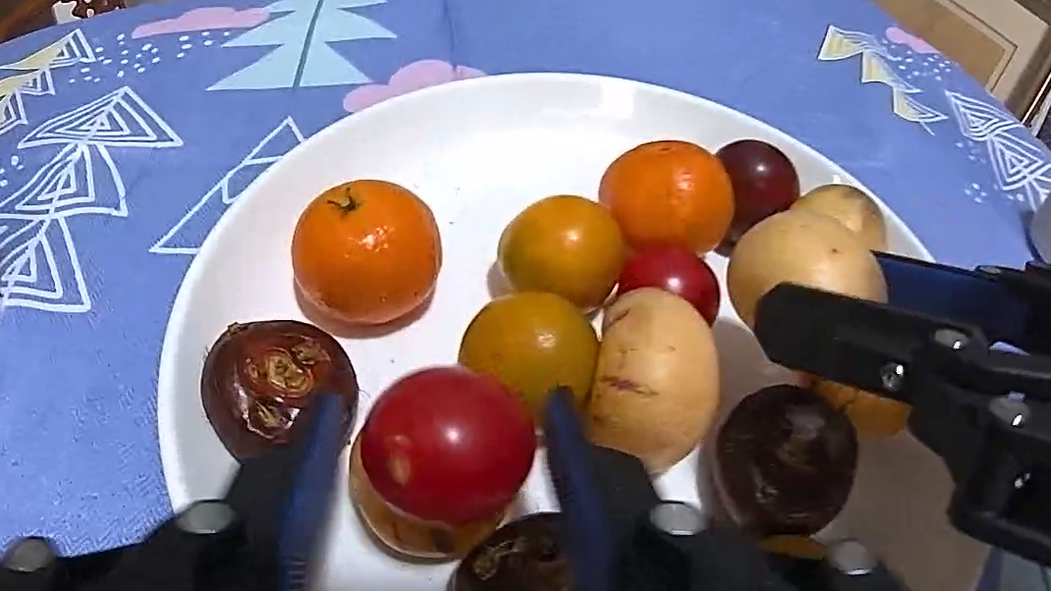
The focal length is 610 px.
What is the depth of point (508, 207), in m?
0.230
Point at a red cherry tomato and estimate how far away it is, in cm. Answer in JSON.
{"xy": [446, 440], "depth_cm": 9.8}
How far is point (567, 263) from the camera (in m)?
0.170
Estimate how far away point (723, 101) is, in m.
0.308
